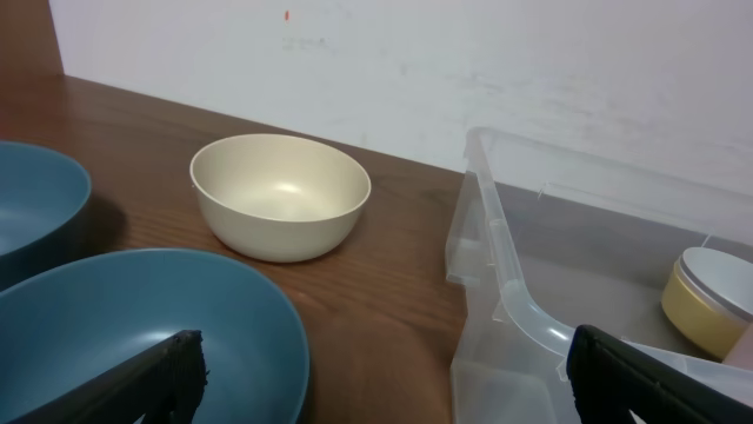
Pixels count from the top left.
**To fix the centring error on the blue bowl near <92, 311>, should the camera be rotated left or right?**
left

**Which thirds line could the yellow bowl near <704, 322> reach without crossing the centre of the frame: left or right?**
right

